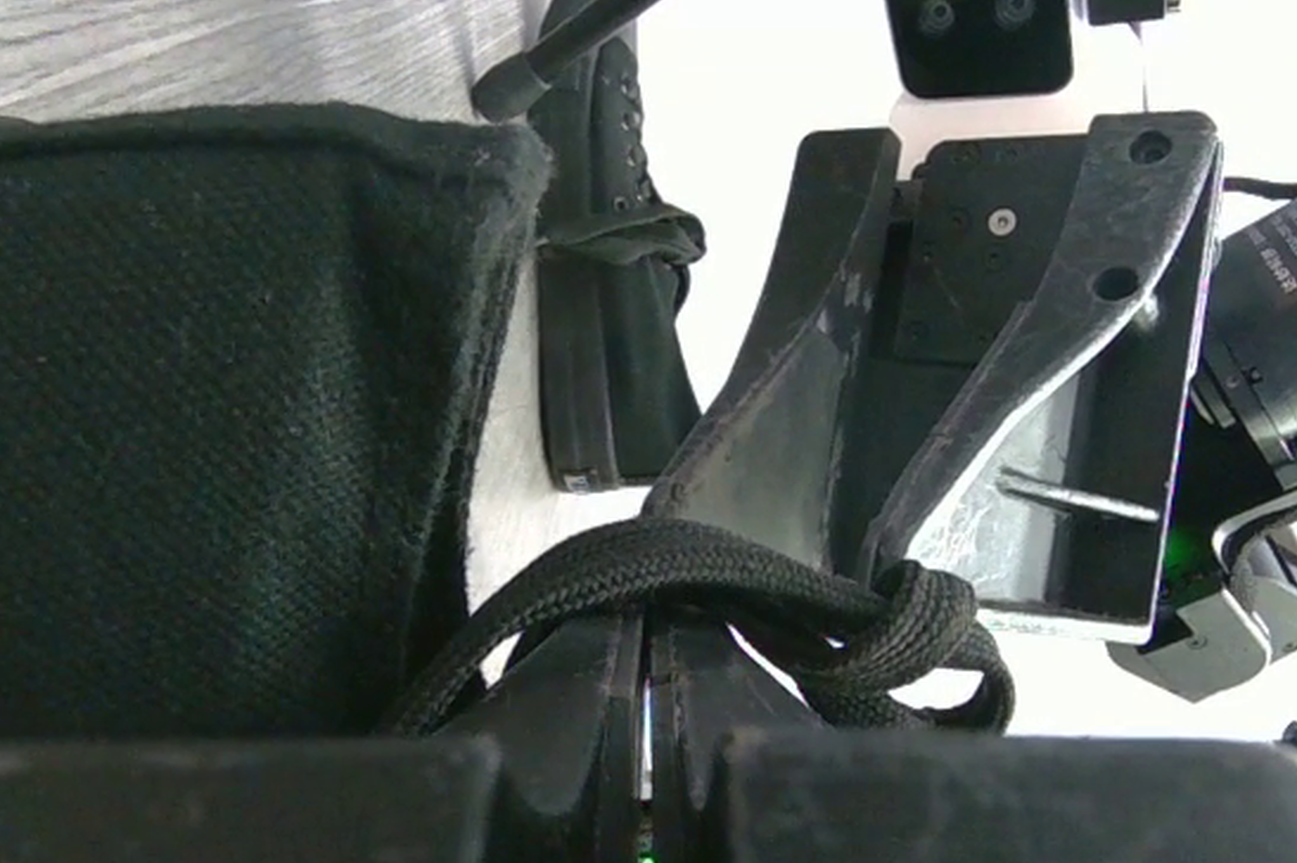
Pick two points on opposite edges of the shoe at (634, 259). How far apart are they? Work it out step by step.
Actual span ≈ 7.2 cm
Edges: (540, 263), (699, 257)
Apparent span = √((699 − 540)² + (263 − 257)²) = 159 px
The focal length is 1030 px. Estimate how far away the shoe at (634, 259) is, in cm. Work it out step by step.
Distance = focal length × actual span / apparent span = 1030 × 7.2 / 159 = 46.6 cm
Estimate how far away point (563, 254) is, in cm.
43.9
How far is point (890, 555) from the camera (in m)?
0.138
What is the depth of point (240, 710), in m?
0.077
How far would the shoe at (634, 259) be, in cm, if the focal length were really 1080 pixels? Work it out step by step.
Distance = focal length × actual span / apparent span = 1080 × 7.2 / 159 = 48.9 cm
